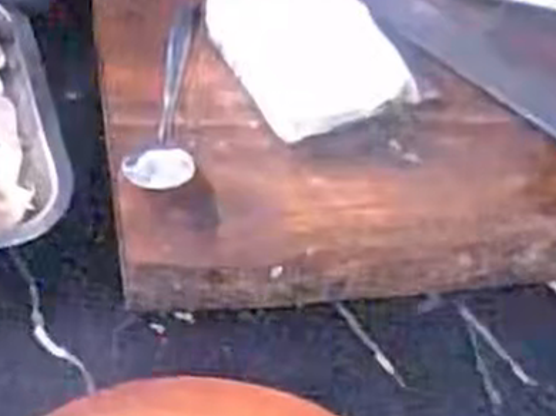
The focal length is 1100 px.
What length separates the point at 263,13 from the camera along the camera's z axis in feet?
2.265

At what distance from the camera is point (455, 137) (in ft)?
2.172

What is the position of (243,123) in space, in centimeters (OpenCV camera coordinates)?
(-2.1, -5.1, 65.8)

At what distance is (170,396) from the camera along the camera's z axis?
1.825 ft

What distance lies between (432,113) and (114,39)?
0.663 feet

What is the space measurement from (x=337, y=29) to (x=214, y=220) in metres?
0.156

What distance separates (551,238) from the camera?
639 mm

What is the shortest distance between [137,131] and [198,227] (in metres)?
0.075

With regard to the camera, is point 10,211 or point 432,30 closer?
point 10,211

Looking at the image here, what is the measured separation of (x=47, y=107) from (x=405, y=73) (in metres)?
0.217

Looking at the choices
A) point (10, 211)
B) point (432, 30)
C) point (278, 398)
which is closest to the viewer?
point (278, 398)

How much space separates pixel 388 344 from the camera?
2.026 ft

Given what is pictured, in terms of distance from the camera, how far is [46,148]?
0.629 meters

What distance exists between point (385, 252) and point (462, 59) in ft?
0.552

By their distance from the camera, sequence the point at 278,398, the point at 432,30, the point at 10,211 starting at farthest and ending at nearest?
the point at 432,30
the point at 10,211
the point at 278,398

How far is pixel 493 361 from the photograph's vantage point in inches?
24.21

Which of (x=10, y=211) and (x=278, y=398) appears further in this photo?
(x=10, y=211)

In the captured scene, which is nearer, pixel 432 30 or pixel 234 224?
pixel 234 224

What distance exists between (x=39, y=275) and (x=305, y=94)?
7.79 inches

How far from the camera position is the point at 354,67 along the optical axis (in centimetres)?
67.6

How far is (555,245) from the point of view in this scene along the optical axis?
2.099 ft

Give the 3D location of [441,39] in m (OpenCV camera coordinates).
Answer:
(0.106, -0.110, 0.729)

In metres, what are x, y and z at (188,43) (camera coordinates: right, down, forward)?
(-0.056, -0.104, 0.692)
